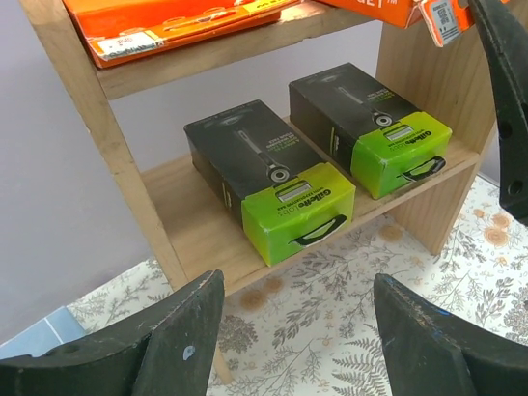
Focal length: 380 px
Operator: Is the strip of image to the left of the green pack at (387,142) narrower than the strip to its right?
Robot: no
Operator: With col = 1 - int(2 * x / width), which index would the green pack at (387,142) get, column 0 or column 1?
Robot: column 0
